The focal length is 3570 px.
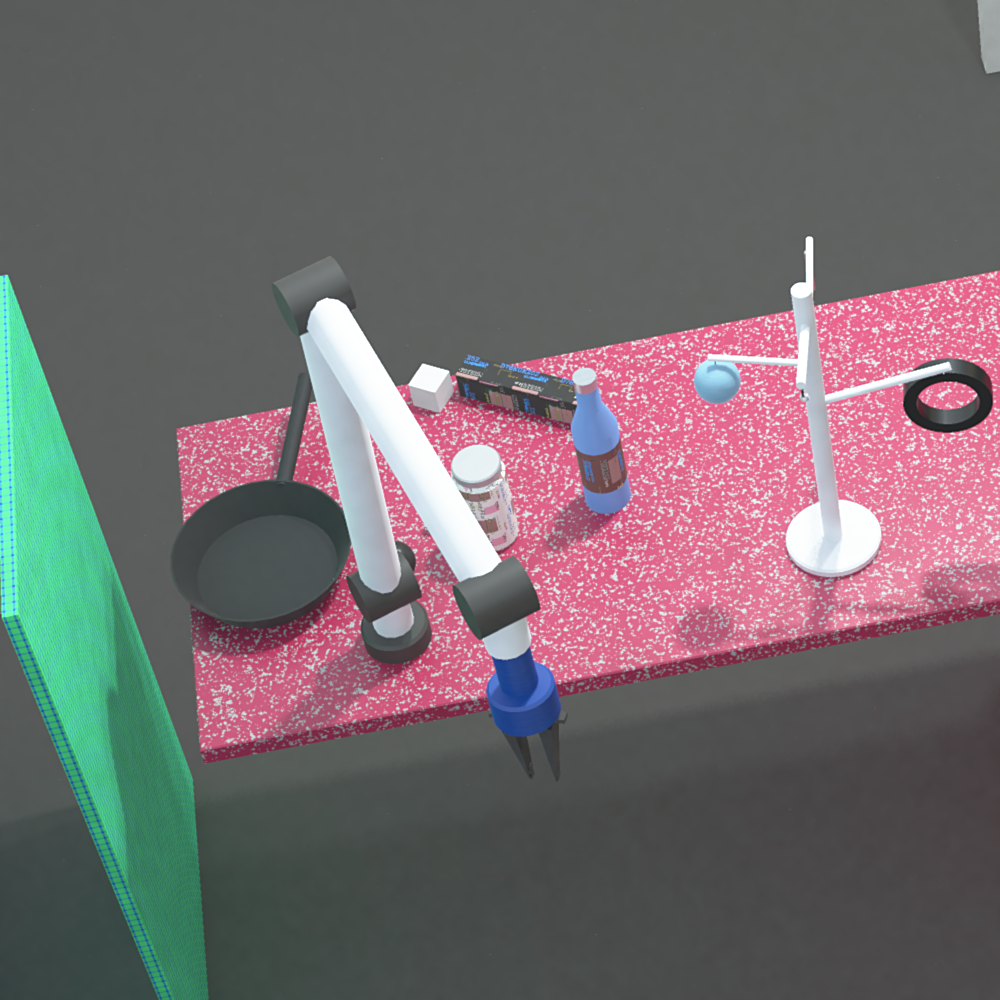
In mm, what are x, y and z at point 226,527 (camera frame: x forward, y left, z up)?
(4712, 361, -36)

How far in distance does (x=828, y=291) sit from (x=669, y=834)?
1.11 metres

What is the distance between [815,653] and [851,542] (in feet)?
3.00

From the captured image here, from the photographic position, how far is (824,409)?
4347mm

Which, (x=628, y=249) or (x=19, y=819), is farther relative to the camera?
(x=628, y=249)

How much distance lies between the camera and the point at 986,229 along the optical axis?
594.5 cm

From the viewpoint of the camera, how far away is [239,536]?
4703 millimetres

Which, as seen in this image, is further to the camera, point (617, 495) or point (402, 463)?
point (617, 495)

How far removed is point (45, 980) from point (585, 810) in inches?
32.77

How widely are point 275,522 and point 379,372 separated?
0.79m

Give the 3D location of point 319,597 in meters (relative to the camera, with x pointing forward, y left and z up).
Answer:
(4.571, 0.231, -0.125)

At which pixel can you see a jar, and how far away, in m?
(486,492), 4.531 m

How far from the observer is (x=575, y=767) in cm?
534.6

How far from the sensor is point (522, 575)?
3833 mm

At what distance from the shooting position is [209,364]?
602.0 cm

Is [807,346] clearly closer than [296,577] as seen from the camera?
Yes

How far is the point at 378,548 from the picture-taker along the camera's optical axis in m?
4.37

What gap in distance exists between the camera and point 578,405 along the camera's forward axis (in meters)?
4.51
